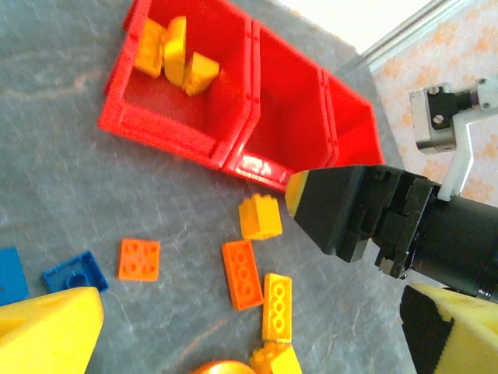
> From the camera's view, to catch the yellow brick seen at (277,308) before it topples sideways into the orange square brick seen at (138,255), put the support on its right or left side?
Left.
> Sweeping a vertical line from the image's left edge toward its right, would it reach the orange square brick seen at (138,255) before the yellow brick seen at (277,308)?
Yes.
